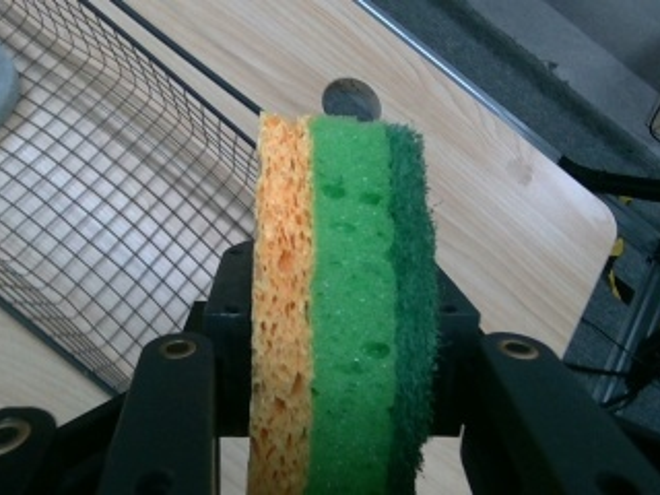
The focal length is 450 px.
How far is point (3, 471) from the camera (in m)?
0.050
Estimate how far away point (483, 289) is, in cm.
34.0
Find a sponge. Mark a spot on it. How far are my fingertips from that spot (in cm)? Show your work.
Where the fingertips would meet: at (319, 273), depth ≈ 11.2 cm
Sponge: at (343, 293), depth ≈ 6.6 cm
Forward = object depth - fingertip depth = 6.6 - 11.2 = -4.6 cm
Right of the fingertips ≈ 0.0 cm
Down from the fingertips ≈ 0.0 cm
Straight-line distance = √(forward² + right² + down²) = √((-4.6)² + 0.0² + 0.0²) = 4.6 cm
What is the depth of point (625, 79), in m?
1.286
